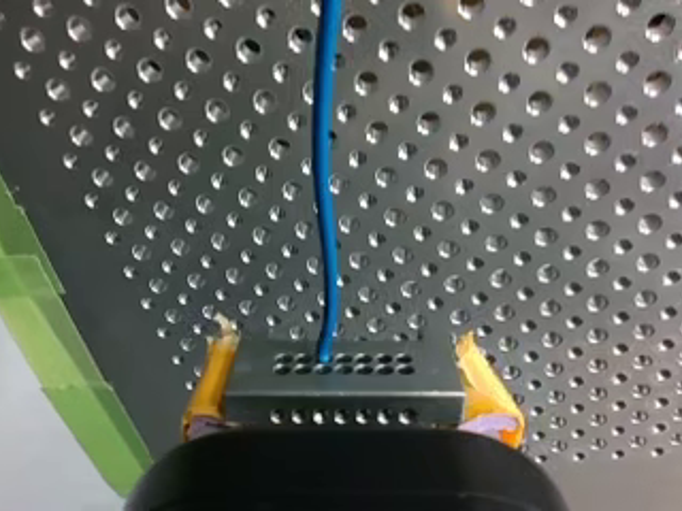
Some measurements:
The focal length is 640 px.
Camera-to-flat metal connector at pixel (x=346, y=388) range? The depth of the flat metal connector at pixel (x=346, y=388) is 0.110 m.
From the camera, how far is point (x=678, y=477)? Point (x=678, y=477) has a depth from the camera of 0.358 m.
camera to point (x=126, y=443) distance pls Seen from the camera, point (x=126, y=443) lies at a depth of 0.392 m.
